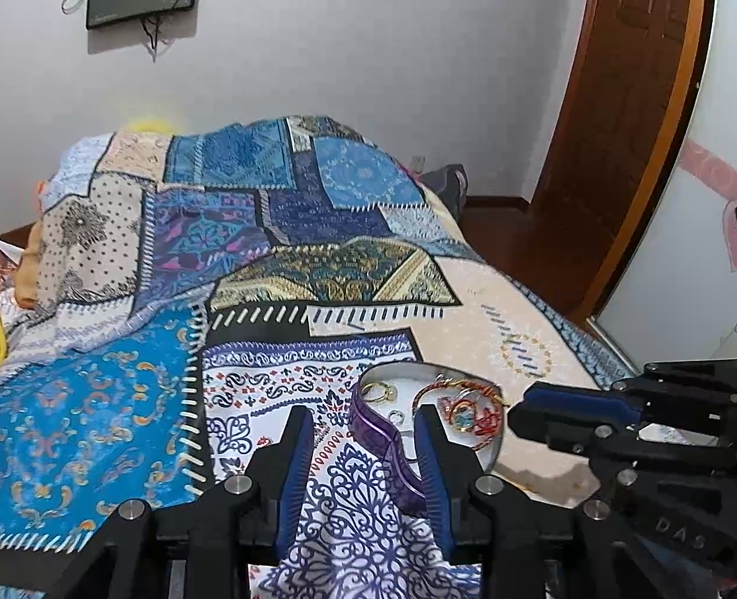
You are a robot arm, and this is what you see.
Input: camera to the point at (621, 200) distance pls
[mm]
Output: 1421 millimeters.
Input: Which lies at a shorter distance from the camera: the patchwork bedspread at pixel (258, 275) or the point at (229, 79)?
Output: The patchwork bedspread at pixel (258, 275).
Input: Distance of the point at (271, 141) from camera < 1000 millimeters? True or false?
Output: True.
